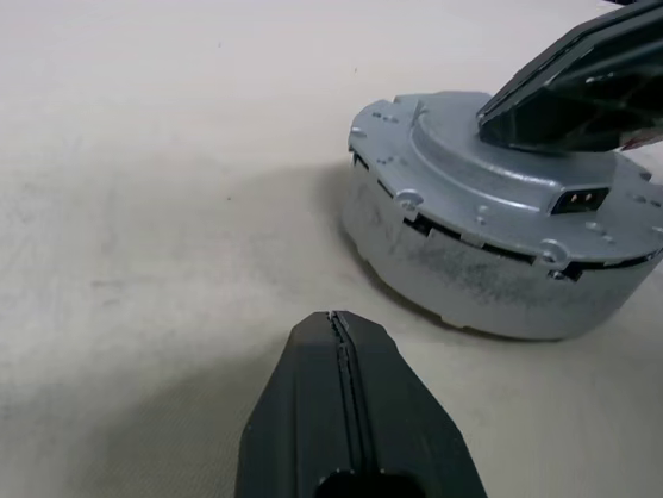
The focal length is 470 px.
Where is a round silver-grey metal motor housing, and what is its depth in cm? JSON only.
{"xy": [486, 232], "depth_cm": 10.4}
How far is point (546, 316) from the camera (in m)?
0.113
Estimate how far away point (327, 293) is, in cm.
12.7
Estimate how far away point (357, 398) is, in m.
0.065
